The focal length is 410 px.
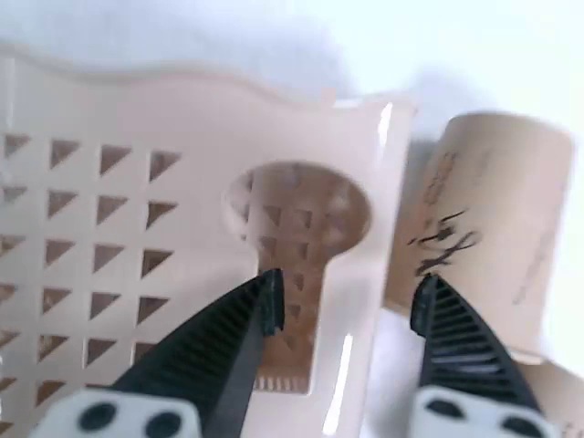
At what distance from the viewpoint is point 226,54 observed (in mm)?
203

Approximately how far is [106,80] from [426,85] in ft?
0.480

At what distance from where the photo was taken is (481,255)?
0.153 metres

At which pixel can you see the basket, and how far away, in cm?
(138,137), 14.2 cm

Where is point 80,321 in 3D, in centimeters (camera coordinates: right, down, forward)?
(-7.9, 3.7, 14.8)

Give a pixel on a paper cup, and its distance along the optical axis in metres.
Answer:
(484, 210), 0.156 metres

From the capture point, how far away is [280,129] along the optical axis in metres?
0.143

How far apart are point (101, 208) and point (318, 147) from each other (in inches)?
3.12

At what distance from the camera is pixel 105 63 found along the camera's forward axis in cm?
20.1

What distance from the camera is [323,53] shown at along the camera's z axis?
0.204m

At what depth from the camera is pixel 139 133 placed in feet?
0.465

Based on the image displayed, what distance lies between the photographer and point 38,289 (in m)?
0.146

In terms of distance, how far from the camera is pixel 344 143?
14.4 cm

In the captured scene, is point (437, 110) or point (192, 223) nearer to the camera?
point (192, 223)

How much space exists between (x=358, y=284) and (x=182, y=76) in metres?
0.093

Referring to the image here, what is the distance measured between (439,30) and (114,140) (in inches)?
6.29

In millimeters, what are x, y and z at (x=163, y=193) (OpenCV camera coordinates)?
(-48, -9, 145)

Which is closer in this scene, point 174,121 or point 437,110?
point 174,121

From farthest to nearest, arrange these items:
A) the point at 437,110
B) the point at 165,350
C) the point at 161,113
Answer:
the point at 437,110, the point at 161,113, the point at 165,350
